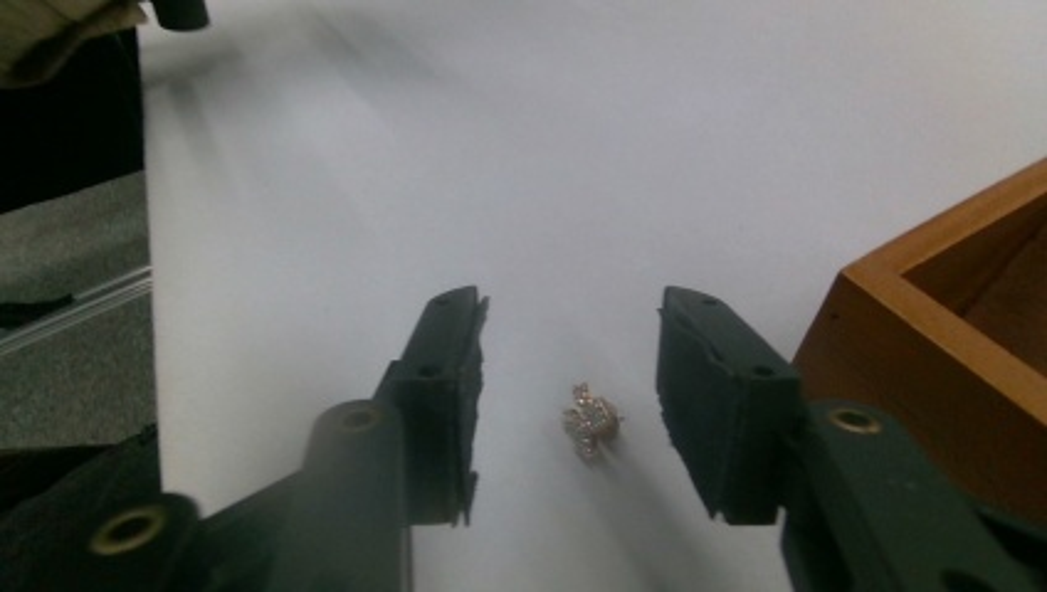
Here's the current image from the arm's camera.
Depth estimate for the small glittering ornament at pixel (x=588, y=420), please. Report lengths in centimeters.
13.6 cm
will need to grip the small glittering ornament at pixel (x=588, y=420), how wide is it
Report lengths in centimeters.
1.3 cm
